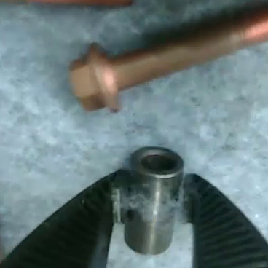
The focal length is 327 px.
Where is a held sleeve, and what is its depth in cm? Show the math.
Pixel: (153, 199)
Edge pixels: (147, 146), (147, 254)
Size in the image = 254 - 146 = 108 px
Physical size ≈ 3.7 cm
Depth = focal length × physical size / size in the image = 327 × 3.7 / 108 = 11.2 cm
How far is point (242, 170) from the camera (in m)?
0.12
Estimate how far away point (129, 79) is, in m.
0.09
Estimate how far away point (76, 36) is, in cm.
9.6
